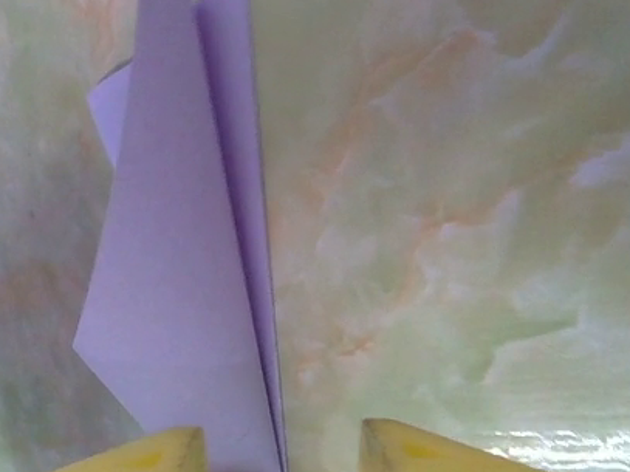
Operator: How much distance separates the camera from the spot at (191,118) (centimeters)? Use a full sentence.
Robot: Seen from the camera, the spot at (191,118) lies at a depth of 15.4 centimeters.
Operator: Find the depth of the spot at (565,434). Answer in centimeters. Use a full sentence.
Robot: The range from the camera to the spot at (565,434) is 13.0 centimeters.
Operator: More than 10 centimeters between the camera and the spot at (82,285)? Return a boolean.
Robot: true
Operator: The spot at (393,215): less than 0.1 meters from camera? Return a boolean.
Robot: false
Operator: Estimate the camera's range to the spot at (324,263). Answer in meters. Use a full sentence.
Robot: From where the picture was taken, the spot at (324,263) is about 0.160 meters away.
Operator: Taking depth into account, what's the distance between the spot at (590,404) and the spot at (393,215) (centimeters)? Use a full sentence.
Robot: distance from the spot at (590,404) to the spot at (393,215) is roughly 5.6 centimeters
